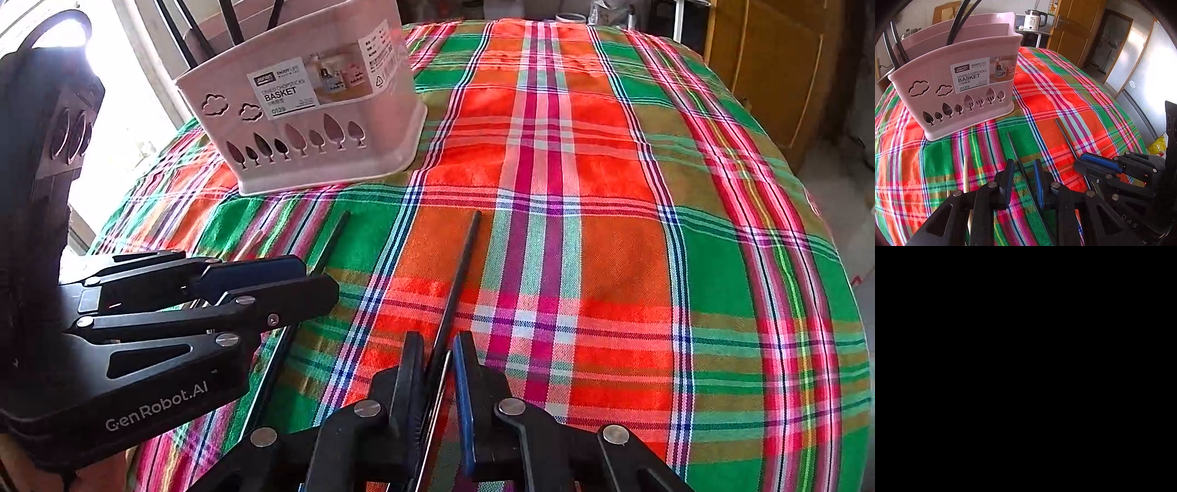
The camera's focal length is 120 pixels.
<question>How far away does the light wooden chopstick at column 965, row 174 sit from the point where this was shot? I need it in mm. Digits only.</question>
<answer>110</answer>
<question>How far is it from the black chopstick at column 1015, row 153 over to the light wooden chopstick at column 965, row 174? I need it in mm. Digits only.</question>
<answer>63</answer>
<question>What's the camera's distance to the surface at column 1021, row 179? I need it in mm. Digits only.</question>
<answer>120</answer>
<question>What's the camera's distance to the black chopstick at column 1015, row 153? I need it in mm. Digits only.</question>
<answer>134</answer>
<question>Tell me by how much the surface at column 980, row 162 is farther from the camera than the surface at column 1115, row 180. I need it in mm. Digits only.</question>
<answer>41</answer>
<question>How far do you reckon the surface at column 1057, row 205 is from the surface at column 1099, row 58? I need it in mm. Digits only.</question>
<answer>3895</answer>
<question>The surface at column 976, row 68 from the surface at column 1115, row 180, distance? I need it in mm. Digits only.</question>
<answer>174</answer>
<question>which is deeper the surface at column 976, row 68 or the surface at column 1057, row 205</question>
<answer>surface at column 976, row 68</answer>
